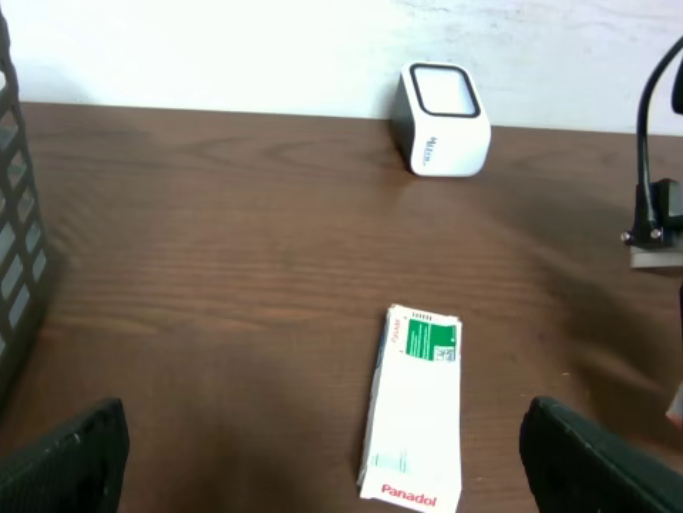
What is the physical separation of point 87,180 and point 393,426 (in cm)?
36.1

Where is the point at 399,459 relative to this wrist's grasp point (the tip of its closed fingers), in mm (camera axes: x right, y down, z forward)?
(36, 77, 158)

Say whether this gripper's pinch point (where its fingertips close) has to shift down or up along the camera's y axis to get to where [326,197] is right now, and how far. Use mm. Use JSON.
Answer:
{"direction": "up", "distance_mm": 93}

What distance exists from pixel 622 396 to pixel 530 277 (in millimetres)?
122

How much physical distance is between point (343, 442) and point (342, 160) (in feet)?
1.091

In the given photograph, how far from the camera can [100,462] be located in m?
0.083

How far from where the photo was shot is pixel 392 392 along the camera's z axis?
284 millimetres

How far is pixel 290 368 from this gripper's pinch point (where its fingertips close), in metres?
0.222

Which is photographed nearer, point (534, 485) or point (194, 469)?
point (534, 485)

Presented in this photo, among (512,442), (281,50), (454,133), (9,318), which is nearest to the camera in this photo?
(9,318)

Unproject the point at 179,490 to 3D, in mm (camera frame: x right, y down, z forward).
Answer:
(-87, 126, 243)

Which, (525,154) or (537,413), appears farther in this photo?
(525,154)

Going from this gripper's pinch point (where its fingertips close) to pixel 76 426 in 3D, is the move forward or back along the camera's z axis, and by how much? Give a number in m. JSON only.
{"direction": "back", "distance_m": 0.019}

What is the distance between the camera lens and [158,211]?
0.412 m

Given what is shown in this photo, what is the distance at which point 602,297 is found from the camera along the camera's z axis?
0.415m

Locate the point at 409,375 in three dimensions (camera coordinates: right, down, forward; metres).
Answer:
(0.043, 0.075, 0.295)

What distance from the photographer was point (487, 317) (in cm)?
37.5

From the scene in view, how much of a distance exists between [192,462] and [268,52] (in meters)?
0.457

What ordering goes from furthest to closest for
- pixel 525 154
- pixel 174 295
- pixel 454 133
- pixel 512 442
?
pixel 525 154
pixel 454 133
pixel 174 295
pixel 512 442

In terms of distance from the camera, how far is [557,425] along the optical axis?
0.270ft

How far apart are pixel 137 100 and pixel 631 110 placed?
2.207 ft

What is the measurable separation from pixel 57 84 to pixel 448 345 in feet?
1.736

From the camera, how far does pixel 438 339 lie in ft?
1.048

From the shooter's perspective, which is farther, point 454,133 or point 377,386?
point 454,133

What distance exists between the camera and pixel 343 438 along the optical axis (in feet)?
0.918

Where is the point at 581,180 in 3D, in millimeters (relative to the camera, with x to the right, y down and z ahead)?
(292, -93, 572)

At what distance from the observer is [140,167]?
1.507 ft
